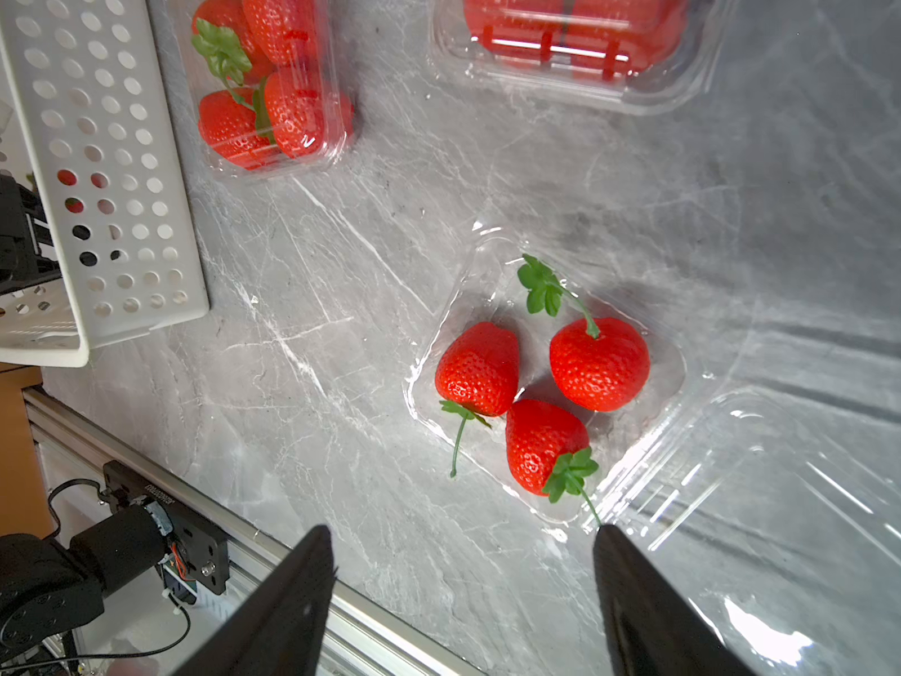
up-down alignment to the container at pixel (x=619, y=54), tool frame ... Up 4.2 inches.
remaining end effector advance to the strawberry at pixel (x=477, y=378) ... 3.3 inches.
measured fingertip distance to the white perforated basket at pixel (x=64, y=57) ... 12.9 inches.
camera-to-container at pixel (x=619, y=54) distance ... 4.8 inches.
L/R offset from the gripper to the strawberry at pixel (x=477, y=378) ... Right 0.2 inches.
